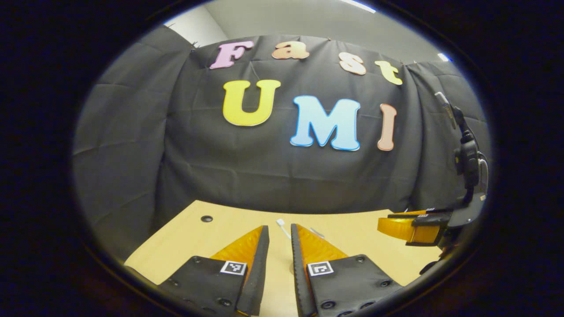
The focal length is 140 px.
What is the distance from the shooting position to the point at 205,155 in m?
0.840

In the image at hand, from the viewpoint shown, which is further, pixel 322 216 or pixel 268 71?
pixel 268 71

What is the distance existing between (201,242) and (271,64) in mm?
1231

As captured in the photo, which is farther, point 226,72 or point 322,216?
point 226,72

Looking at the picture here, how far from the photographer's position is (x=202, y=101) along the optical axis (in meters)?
0.812

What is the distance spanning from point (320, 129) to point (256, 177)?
51.3 cm

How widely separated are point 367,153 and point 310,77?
0.680 metres

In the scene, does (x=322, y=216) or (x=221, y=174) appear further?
(x=221, y=174)

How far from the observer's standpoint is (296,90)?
78.8cm

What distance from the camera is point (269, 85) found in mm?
795

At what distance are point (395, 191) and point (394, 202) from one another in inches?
4.24

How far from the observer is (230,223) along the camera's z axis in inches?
22.39

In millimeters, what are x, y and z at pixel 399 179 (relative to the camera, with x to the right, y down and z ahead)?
(916, 141, 807)

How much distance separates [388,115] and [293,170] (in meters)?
0.794

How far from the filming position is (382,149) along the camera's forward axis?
2.495 ft

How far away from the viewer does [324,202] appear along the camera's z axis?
0.854 metres

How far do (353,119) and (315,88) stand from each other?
0.332 metres

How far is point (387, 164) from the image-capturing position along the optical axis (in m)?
0.800

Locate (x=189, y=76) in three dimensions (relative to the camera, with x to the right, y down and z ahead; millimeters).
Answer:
(-804, -857, 793)

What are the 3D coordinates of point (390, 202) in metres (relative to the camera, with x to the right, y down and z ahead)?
(0.851, 0.347, 0.825)

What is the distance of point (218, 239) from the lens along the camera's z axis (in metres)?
0.438
